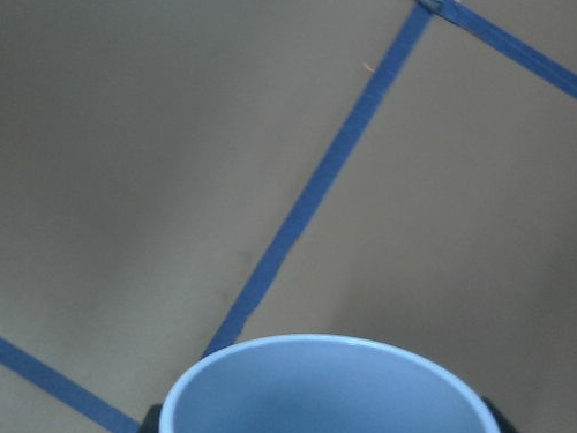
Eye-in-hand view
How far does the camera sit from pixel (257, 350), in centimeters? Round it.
16 centimeters.
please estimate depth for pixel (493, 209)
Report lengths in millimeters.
251 millimeters.
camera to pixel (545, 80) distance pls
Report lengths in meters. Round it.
0.26 meters.
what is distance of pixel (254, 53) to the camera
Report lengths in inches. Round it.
10 inches.
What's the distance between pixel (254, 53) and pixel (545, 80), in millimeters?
137 millimeters.
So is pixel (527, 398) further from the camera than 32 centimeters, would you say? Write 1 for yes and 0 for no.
0
